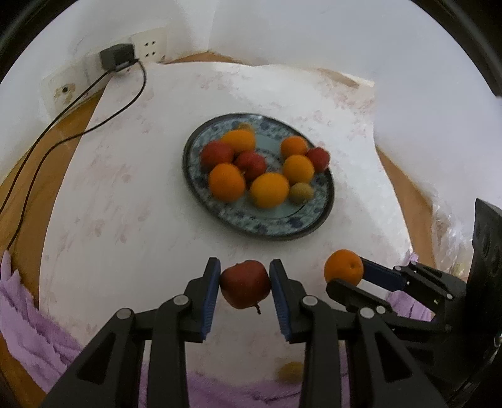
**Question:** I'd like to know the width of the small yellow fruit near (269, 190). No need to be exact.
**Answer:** 4 centimetres

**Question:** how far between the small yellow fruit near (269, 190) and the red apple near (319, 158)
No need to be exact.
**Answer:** 8 centimetres

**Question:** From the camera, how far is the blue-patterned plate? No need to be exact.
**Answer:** 19 centimetres

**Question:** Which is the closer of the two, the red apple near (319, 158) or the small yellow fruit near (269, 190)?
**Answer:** The small yellow fruit

